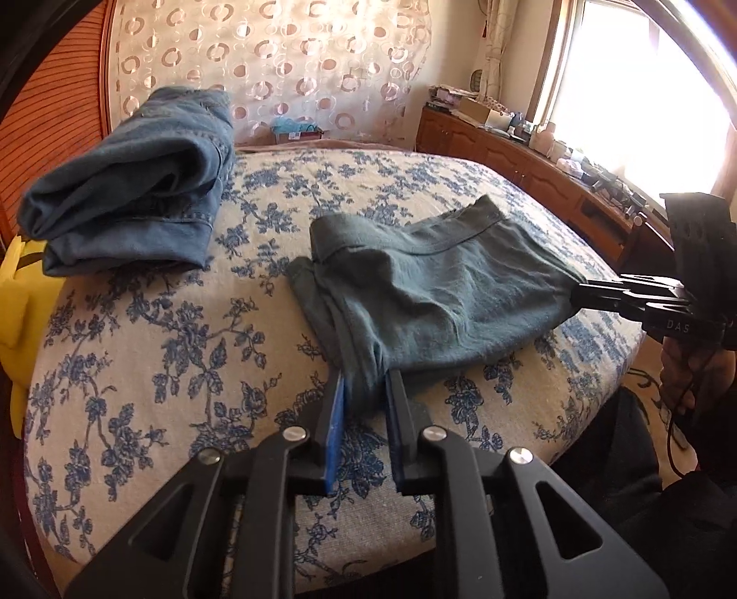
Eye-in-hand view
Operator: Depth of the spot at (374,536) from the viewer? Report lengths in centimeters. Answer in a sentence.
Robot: In this image, the depth of the spot at (374,536) is roughly 9.3 cm.
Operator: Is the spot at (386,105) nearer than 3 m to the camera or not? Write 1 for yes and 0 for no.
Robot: 1
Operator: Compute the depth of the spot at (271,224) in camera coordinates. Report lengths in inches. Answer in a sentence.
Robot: Looking through the camera, the spot at (271,224) is about 9.4 in away.
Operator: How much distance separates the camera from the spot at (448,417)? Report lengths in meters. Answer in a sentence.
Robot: The camera is separated from the spot at (448,417) by 0.140 m.
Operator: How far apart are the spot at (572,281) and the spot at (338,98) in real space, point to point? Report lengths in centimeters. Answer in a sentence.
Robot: The actual distance between the spot at (572,281) and the spot at (338,98) is close to 212.3 cm.
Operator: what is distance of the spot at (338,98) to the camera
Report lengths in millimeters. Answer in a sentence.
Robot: The distance from the camera to the spot at (338,98) is 1651 mm.
